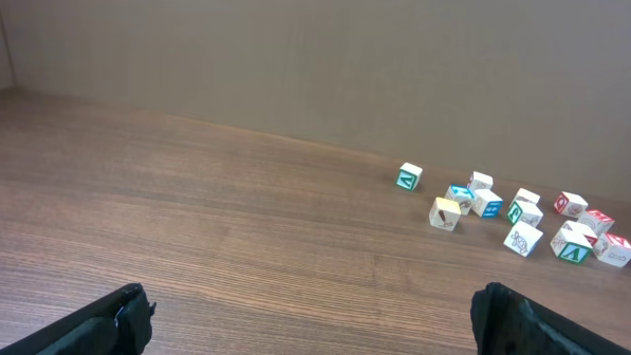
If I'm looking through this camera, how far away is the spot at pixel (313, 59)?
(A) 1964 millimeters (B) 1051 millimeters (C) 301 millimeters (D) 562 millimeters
(D)
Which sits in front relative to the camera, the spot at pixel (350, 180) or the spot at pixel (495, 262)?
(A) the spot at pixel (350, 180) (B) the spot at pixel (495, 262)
(B)
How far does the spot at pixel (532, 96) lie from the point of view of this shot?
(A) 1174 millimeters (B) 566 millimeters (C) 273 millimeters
(B)
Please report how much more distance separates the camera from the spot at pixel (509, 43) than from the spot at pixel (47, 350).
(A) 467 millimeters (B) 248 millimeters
(A)
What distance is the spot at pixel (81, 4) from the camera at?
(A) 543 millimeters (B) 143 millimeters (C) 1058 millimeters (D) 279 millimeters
(A)
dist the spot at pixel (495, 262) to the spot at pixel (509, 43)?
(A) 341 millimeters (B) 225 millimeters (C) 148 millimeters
(A)
